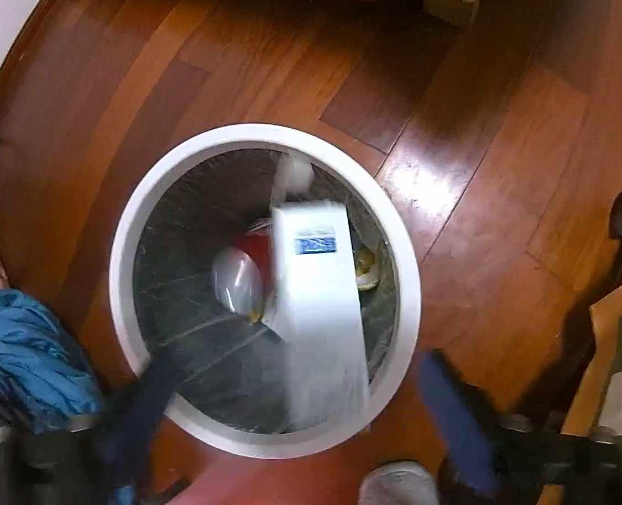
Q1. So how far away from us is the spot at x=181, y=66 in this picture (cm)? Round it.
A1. 57

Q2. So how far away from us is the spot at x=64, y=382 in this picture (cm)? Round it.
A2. 49

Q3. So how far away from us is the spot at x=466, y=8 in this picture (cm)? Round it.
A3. 38

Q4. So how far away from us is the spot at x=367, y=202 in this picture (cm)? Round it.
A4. 20

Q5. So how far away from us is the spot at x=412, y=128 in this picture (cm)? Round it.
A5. 46

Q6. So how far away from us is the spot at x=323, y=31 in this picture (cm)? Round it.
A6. 50

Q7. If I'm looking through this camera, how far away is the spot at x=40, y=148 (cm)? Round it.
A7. 71

